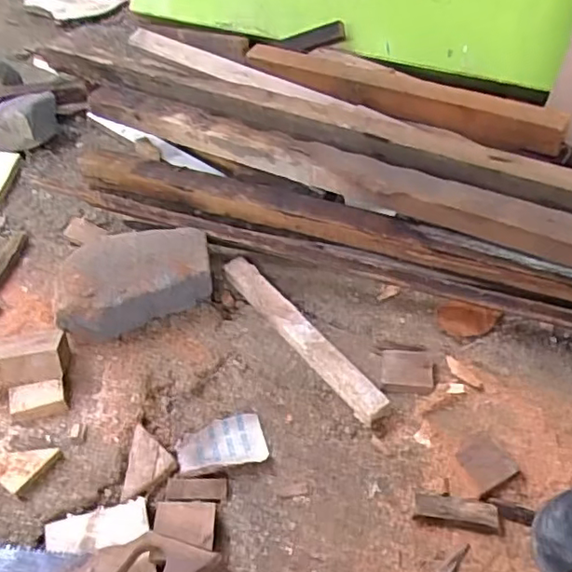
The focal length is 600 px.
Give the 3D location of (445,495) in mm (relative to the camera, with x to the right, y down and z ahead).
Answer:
(165, 216, 623)

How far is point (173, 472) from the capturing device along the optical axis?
0.675 metres

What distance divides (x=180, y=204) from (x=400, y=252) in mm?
353

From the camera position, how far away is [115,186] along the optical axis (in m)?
0.962

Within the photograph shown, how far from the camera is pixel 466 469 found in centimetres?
63.2

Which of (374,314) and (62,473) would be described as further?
(374,314)

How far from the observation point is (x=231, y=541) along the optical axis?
2.040 feet

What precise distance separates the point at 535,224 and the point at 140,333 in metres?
0.533

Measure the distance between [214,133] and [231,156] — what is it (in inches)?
1.64

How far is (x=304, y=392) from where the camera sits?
0.726 meters

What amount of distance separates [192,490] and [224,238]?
1.116 feet

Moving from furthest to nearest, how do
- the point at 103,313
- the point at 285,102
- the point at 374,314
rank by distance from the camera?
the point at 285,102
the point at 374,314
the point at 103,313

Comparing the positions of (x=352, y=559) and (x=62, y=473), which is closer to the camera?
(x=352, y=559)

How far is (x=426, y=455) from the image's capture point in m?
0.663

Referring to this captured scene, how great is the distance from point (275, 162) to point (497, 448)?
1.621 feet

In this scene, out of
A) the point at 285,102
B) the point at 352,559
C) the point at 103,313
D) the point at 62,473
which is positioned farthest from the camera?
the point at 285,102

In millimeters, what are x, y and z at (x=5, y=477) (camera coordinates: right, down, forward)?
(-295, 201, 632)

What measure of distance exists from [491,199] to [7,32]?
117.6 cm

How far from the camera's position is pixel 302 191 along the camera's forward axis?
0.907 m

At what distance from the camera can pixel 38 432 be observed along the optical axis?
2.254ft

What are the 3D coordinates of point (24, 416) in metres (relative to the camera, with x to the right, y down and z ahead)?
(-0.299, 0.150, 0.689)

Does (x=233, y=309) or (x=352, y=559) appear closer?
(x=352, y=559)

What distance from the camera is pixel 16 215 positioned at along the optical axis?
0.977 metres
